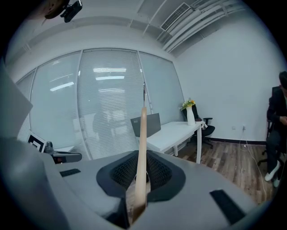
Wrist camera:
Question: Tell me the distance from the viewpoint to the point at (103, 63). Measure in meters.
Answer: Estimated at 0.847 m.

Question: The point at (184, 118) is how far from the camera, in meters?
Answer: Somewhere near 1.595 m.

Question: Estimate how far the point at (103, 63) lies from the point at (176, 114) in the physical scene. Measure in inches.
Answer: My estimate is 68.4 in.

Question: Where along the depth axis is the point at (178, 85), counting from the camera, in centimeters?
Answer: Maybe 158.9 cm.

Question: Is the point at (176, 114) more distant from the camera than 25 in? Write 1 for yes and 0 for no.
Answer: 1

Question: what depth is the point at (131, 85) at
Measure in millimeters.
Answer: Maybe 1039 mm.

